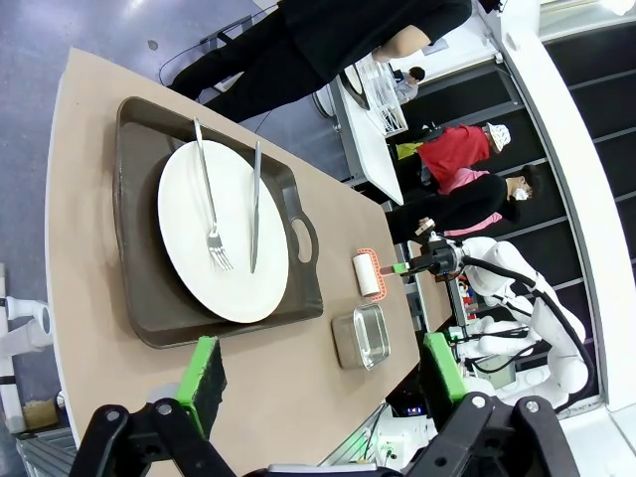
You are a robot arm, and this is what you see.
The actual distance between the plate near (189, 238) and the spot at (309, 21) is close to 88.6 cm.
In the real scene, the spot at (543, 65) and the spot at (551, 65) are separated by 11.0 cm, point to point.
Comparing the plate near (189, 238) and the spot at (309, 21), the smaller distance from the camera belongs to the plate near (189, 238).
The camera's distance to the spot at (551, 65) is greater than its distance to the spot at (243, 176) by 286.6 cm.
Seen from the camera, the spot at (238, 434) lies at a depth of 39.7 cm.
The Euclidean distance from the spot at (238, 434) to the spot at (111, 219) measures 29.4 cm.
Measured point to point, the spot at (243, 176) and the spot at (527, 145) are 434.0 cm apart.
